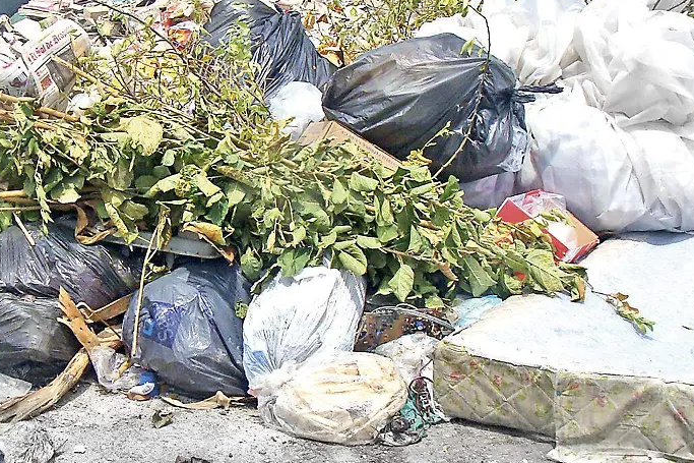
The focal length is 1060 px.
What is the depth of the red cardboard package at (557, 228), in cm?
416.4
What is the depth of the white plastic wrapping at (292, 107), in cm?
457.4
